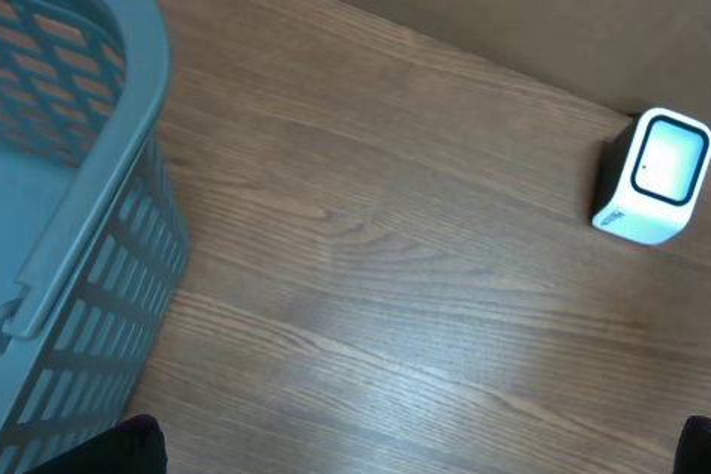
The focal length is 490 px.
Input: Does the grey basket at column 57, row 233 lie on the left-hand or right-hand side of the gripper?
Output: Left, that's it.
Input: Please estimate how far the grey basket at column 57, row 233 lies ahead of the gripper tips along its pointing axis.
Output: Around 11.0 centimetres to go.
